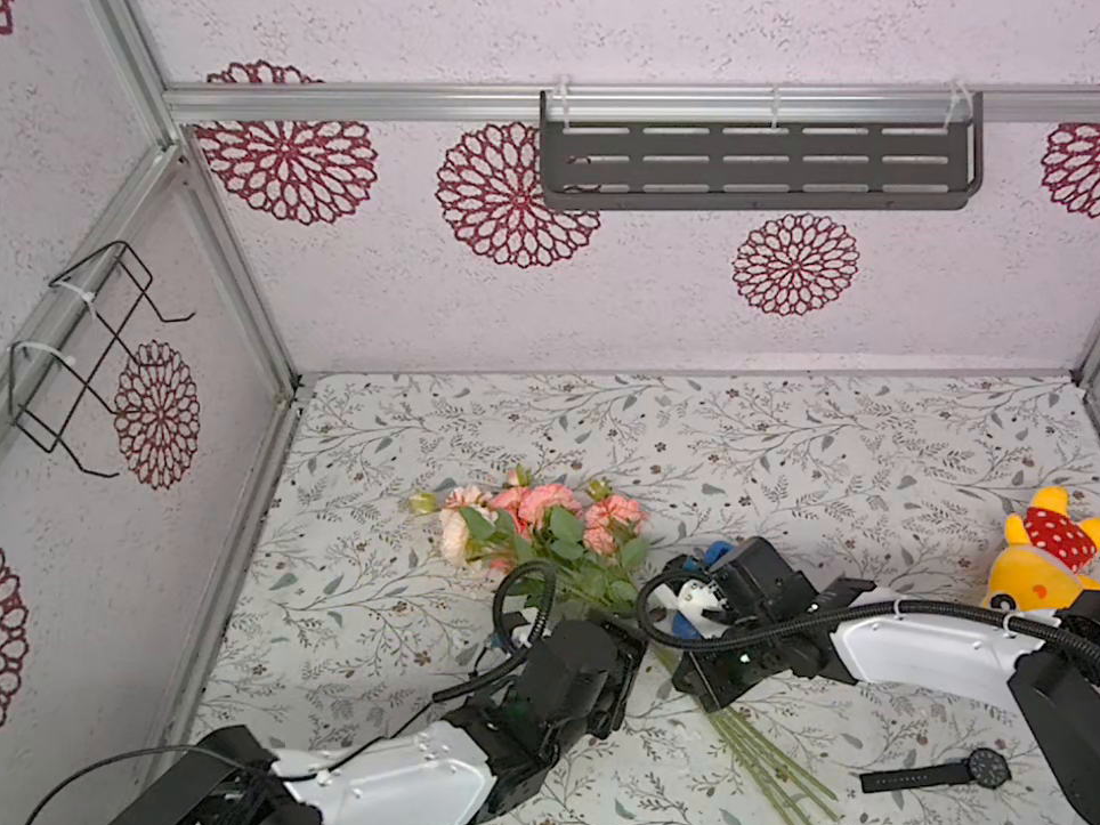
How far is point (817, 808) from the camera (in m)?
0.834
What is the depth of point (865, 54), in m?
0.927
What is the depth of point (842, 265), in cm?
115.2
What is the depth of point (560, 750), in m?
0.702
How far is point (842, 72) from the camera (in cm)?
94.3
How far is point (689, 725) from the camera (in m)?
0.911
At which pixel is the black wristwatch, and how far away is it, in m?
(992, 768), 0.871 m
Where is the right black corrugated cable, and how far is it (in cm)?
(1034, 620), 54.3 cm
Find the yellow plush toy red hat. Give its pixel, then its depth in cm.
(1049, 556), 96.4 cm
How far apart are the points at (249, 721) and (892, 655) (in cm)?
69.0
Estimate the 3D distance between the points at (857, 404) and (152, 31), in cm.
95.6
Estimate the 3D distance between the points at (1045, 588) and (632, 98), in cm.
70.0
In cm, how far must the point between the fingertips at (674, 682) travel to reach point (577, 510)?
25.0
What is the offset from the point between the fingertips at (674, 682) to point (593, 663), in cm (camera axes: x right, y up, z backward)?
-7.1, 7.8, 23.5
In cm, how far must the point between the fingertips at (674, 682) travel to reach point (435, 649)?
27.7
